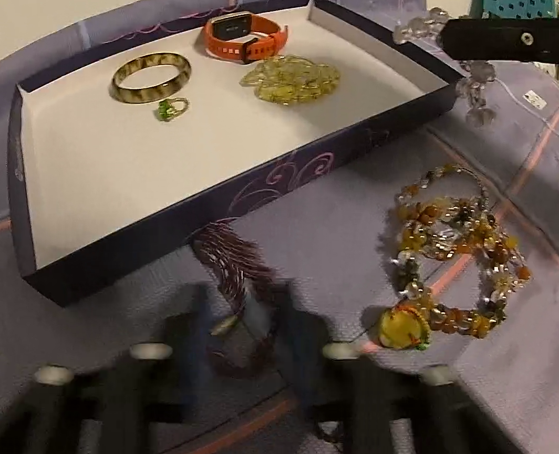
Query: Which has more distance from the camera: the dark tray at x=268, y=179 or point x=109, y=264?
Result: The dark tray at x=268, y=179
Query: distance from camera to point x=125, y=233 (centimetres)?
Result: Approx. 11 cm
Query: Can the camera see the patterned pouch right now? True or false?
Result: False
